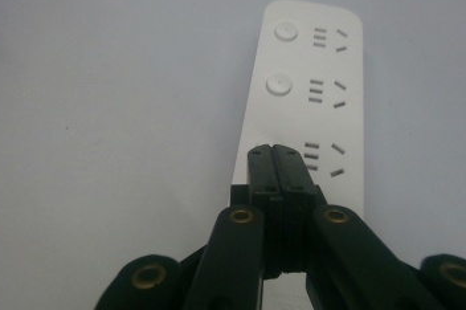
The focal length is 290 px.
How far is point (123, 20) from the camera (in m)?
0.225
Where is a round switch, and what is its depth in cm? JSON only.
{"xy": [286, 29], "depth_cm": 18.2}
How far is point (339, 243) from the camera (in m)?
0.062
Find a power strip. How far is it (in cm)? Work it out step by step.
Pixel: (303, 113)
Endpoints: (249, 92), (362, 113)
Apparent size = √((362 − 249)² + (113 − 92)²) = 115 px
Actual size ≈ 6.5 cm
Distance from the camera = focal length × actual size / apparent size = 290 × 6.5 / 115 = 16.4 cm
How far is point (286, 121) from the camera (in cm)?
15.8
